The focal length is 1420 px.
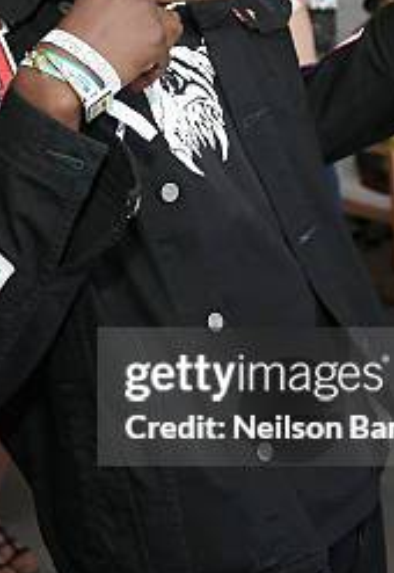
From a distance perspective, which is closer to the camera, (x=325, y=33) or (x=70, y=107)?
(x=70, y=107)

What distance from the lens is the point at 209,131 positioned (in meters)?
1.36

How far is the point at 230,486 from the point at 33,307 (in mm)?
307

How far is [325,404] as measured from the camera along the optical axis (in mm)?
1478

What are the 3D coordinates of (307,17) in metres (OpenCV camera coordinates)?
(0.25, -0.60, 3.17)

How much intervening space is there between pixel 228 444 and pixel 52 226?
34 centimetres

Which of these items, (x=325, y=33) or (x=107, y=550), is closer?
(x=107, y=550)

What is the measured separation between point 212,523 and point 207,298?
206mm

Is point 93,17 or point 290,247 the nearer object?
point 93,17

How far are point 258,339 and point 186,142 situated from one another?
0.67 feet

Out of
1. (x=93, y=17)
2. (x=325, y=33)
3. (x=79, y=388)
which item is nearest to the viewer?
(x=93, y=17)

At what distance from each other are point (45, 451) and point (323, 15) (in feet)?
9.42

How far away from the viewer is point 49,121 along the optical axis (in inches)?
43.7

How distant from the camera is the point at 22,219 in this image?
1114mm

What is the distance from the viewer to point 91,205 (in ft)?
3.79

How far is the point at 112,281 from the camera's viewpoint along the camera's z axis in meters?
1.30

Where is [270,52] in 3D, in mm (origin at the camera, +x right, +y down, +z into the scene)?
(76, -243, 1466)

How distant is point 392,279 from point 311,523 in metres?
3.57

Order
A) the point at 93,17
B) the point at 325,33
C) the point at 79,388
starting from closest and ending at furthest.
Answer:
1. the point at 93,17
2. the point at 79,388
3. the point at 325,33

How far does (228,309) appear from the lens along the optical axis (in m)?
1.34

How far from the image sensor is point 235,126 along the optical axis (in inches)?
54.7

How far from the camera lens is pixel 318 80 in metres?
1.58

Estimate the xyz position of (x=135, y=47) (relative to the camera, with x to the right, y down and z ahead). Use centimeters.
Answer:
(-5, -19, 111)
